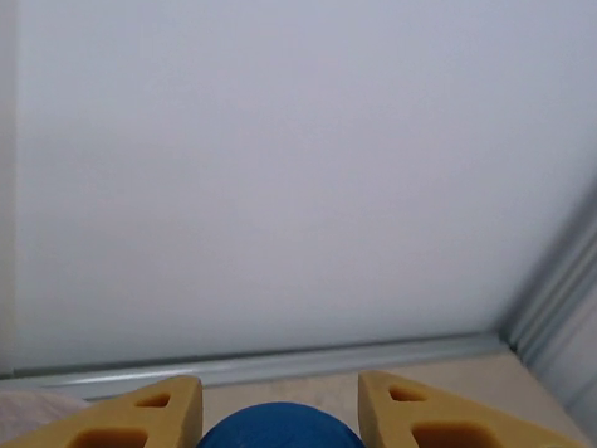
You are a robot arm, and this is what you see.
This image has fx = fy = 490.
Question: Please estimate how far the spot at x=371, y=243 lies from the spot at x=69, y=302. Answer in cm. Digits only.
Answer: 44.7

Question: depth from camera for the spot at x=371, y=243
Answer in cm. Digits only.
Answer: 77.7

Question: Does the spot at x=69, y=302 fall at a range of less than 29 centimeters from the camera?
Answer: no

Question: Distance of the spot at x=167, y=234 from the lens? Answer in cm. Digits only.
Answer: 62.6

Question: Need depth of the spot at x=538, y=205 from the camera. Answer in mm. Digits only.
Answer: 885

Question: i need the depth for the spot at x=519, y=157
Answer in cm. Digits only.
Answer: 78.9

